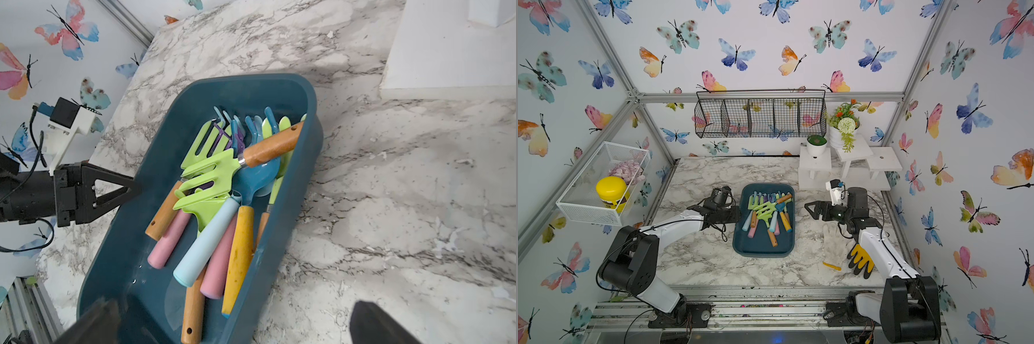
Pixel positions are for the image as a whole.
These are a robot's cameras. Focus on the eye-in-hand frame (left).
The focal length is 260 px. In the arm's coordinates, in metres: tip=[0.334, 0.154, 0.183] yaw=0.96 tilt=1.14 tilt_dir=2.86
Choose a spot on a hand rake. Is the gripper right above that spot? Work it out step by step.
Hand rake: pixel (216, 170)
Going straight down, the gripper lands at: (351, 338)
Gap right in the picture ≈ -0.112 m
Gap up in the picture ≈ 0.169 m
Picture right, in the arm's axes = (cos(yaw), sin(yaw)) = (cos(0.96), sin(0.96)) = (0.574, 0.819)
Picture up, in the arm's axes = (-sin(yaw), cos(yaw)) = (-0.819, 0.574)
Move = gap right · picture right + gap up · picture up = -0.112 · (0.574, 0.819) + 0.169 · (-0.819, 0.574) = (-0.203, 0.005) m
Target = tip + move = (0.334, 0.154) + (-0.203, 0.005) = (0.131, 0.159) m
Distance to move = √((-0.203)² + 0.005²) = 0.203 m
Lined up (within 0.02 m)? 0.203 ≥ 0.02, so no
